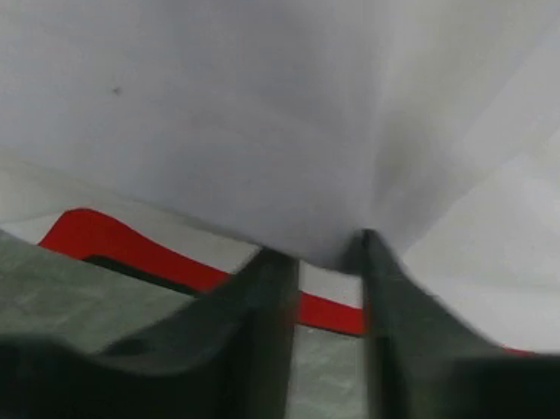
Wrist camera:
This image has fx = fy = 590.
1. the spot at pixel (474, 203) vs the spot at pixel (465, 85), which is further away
spot at pixel (474, 203)
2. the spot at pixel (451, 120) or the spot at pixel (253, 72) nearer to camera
spot at pixel (253, 72)
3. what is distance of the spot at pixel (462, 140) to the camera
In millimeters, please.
177
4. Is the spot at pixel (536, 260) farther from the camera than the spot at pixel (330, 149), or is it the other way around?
spot at pixel (536, 260)
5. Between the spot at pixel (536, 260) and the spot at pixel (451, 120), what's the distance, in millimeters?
97
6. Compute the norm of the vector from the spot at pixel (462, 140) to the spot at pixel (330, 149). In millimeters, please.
48
